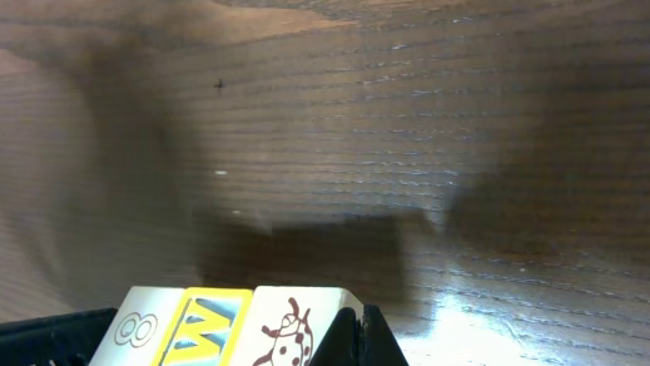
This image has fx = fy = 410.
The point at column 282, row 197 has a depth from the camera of 15.4 centimeters.
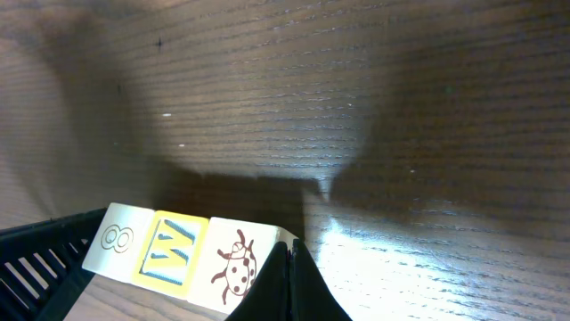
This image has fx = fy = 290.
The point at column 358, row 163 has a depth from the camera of 11.0 centimeters.
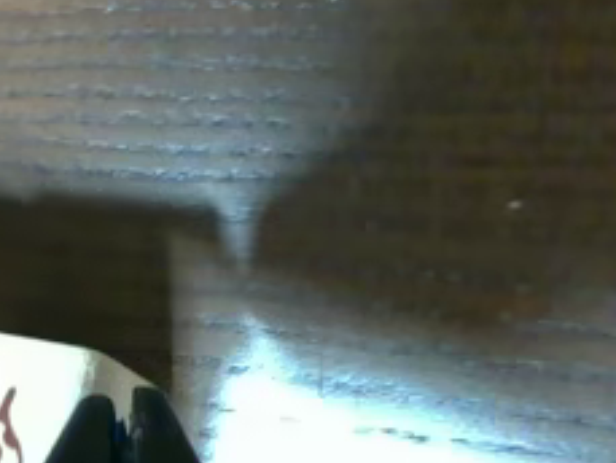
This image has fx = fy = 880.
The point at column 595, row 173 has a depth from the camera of 11.0 centimeters.
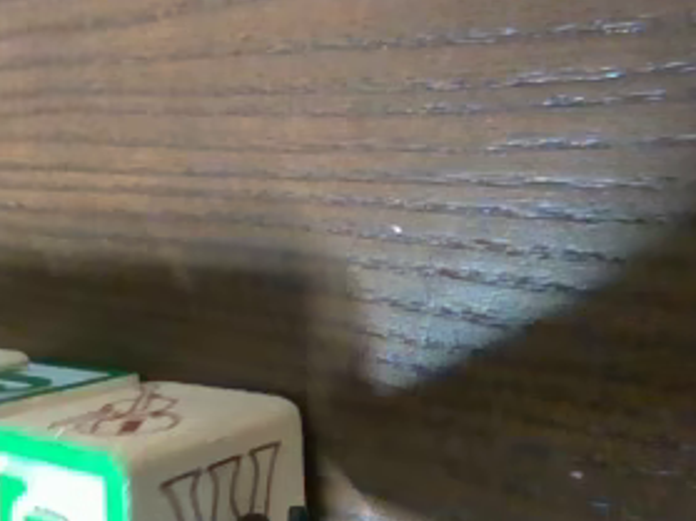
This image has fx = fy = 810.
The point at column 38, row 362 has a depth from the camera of 13.3 centimeters.
